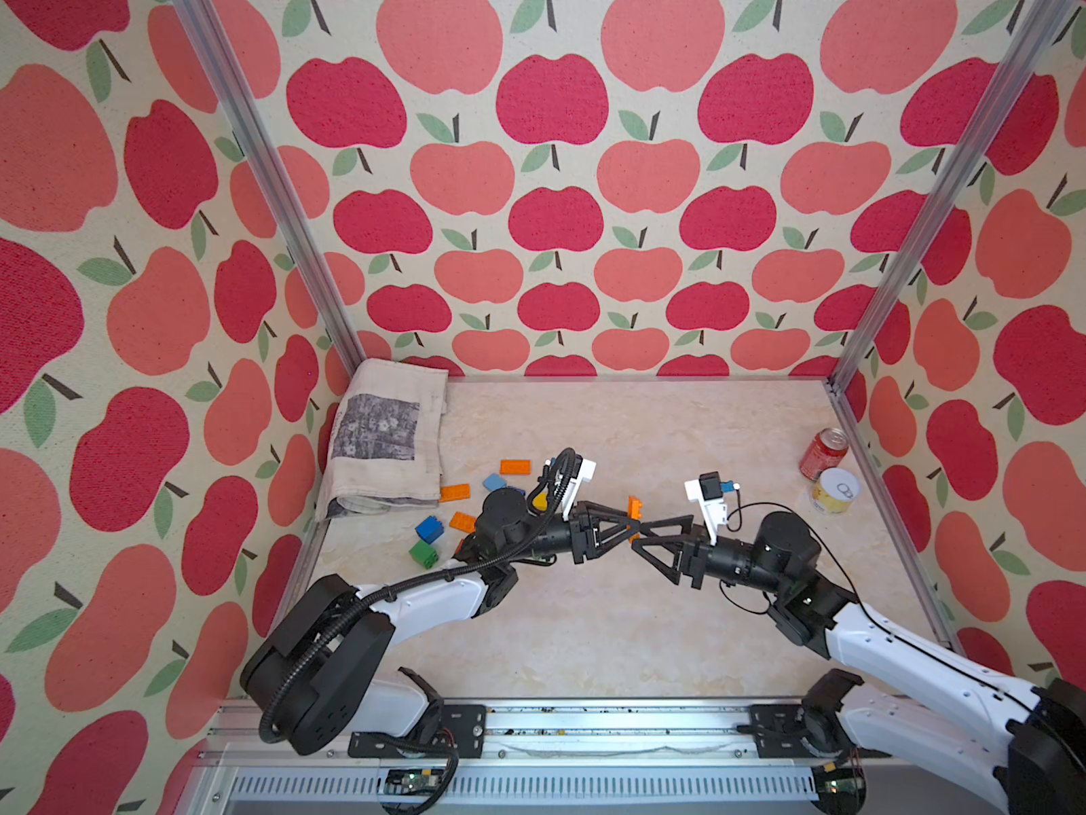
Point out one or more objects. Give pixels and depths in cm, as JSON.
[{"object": "folded beige towel", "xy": [383, 453], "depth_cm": 101.9}, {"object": "dark blue lego brick", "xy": [429, 529], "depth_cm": 95.2}, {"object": "red soda can", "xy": [825, 451], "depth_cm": 96.8}, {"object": "yellow tin can", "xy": [835, 489], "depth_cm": 96.1}, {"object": "aluminium base rail", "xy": [538, 756], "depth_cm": 72.9}]
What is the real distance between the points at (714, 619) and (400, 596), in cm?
57.1
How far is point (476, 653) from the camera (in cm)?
83.0
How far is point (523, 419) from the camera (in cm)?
116.6
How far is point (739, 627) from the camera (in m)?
0.86
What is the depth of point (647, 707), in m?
0.79
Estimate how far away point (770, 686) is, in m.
0.80
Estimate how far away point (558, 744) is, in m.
0.75
